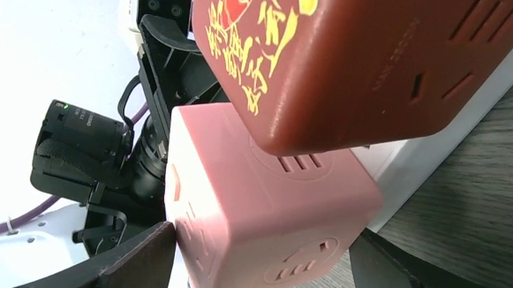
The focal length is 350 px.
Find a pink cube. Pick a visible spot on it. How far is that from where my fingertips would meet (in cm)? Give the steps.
Where the fingertips would meet: at (261, 234), depth: about 14.9 cm
Pink cube: at (265, 223), depth: about 9.6 cm
Ahead = object depth - fingertip depth = 9.6 - 14.9 = -5.3 cm
Right of the fingertips: about 0.2 cm
Down from the fingertips: about -0.9 cm
Total distance = sqrt(ahead^2 + right^2 + down^2) = sqrt((-5.3)^2 + 0.2^2 + (-0.9)^2) = 5.4 cm
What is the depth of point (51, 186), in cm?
27.1
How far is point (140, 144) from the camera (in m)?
0.271
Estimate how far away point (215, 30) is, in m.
0.080
